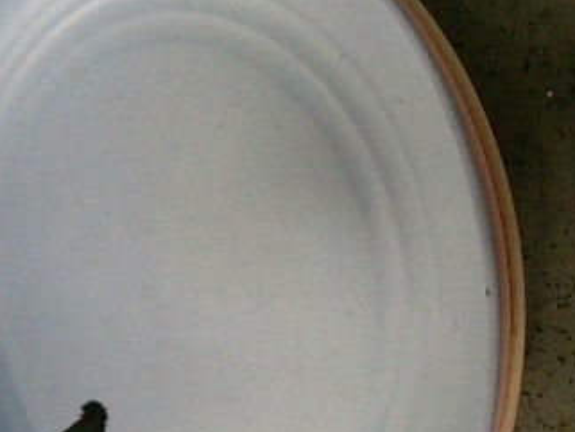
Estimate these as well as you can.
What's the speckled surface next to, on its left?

the brown rim of the plate

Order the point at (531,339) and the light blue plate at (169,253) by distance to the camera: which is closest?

the point at (531,339)

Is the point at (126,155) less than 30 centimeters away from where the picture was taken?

yes

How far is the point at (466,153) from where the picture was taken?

13.2 centimeters

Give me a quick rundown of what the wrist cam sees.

A pale plate with a brown rim and raised rings fills most of the view, cut off at the left, top and bottom. It sits on a dark, speckled surface that shows on the right. A small black shape pokes in at the bottom left.

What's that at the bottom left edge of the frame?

a small black shape with a rounded tip

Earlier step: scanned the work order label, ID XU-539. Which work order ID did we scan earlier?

XU-539

